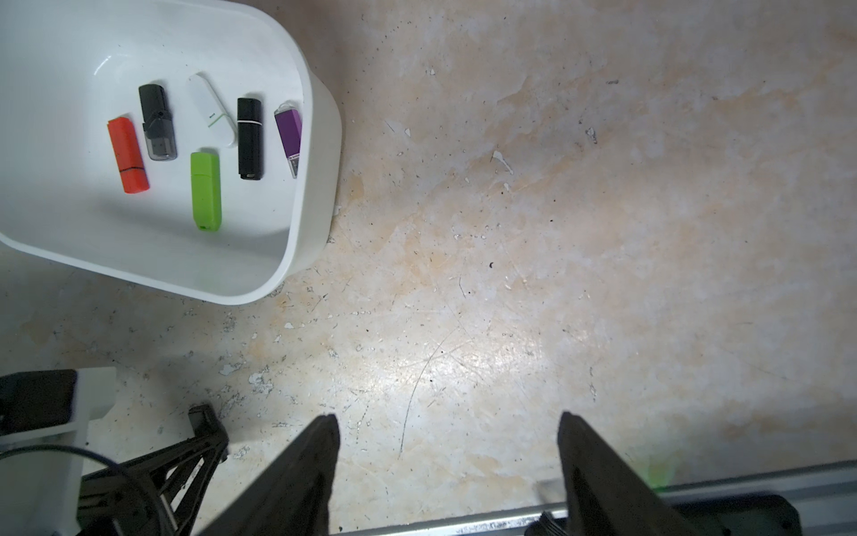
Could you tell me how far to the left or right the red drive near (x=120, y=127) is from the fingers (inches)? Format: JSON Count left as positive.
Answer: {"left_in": 10.2}
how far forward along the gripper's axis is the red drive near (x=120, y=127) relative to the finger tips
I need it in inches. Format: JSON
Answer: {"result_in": 7.9}
